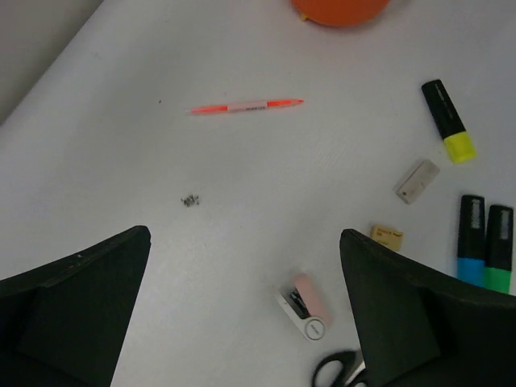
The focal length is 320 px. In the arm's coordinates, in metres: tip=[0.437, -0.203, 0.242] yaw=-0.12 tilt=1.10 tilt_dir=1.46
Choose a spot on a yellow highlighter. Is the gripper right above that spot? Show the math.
Yellow highlighter: pixel (459, 145)
Going straight down, the gripper lands at: (253, 253)
Offset right in the picture: about 0.235 m
Offset up in the picture: about 0.122 m
Picture right, in the arm's axes = (cos(yaw), sin(yaw)) = (cos(-0.12), sin(-0.12)) = (0.993, -0.120)
Picture up, in the arm's axes = (-sin(yaw), cos(yaw)) = (0.120, 0.993)
Move = offset right * picture right + offset up * picture up = 0.235 * (0.993, -0.120) + 0.122 * (0.120, 0.993) = (0.248, 0.093) m
Target = tip + move = (0.437, -0.203) + (0.248, 0.093) = (0.685, -0.110) m
Distance to move = sqrt(0.248^2 + 0.093^2) = 0.265 m
Lined up (within 0.02 m)? 0.265 >= 0.02, so no
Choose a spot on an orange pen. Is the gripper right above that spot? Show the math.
Orange pen: pixel (253, 105)
Going straight down, the gripper lands at: (253, 253)
Offset right in the picture: about -0.001 m
Offset up in the picture: about 0.178 m
Picture right, in the arm's axes = (cos(yaw), sin(yaw)) = (cos(-0.12), sin(-0.12)) = (0.993, -0.120)
Picture up, in the arm's axes = (-sin(yaw), cos(yaw)) = (0.120, 0.993)
Move = offset right * picture right + offset up * picture up = -0.001 * (0.993, -0.120) + 0.178 * (0.120, 0.993) = (0.020, 0.177) m
Target = tip + move = (0.437, -0.203) + (0.020, 0.177) = (0.457, -0.026) m
Distance to move = sqrt(0.020^2 + 0.177^2) = 0.178 m
Lined up (within 0.02 m)? 0.178 >= 0.02, so no
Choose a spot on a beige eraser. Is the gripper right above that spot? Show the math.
Beige eraser: pixel (388, 237)
Going straight down, the gripper lands at: (253, 253)
Offset right in the picture: about 0.149 m
Offset up in the picture: about 0.018 m
Picture right, in the arm's axes = (cos(yaw), sin(yaw)) = (cos(-0.12), sin(-0.12)) = (0.993, -0.120)
Picture up, in the arm's axes = (-sin(yaw), cos(yaw)) = (0.120, 0.993)
Move = offset right * picture right + offset up * picture up = 0.149 * (0.993, -0.120) + 0.018 * (0.120, 0.993) = (0.150, 0.000) m
Target = tip + move = (0.437, -0.203) + (0.150, 0.000) = (0.587, -0.203) m
Distance to move = sqrt(0.150^2 + 0.000^2) = 0.150 m
Lined up (within 0.02 m)? 0.150 >= 0.02, so no
